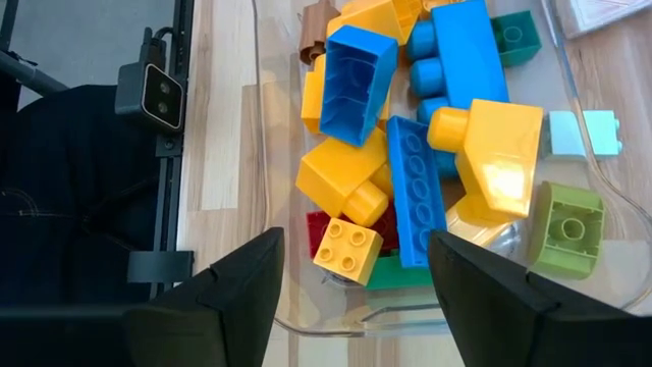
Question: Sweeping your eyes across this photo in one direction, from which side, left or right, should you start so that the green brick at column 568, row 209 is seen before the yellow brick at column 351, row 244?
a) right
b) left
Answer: a)

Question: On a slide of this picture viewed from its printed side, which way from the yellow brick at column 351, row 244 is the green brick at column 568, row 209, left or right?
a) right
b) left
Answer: a)

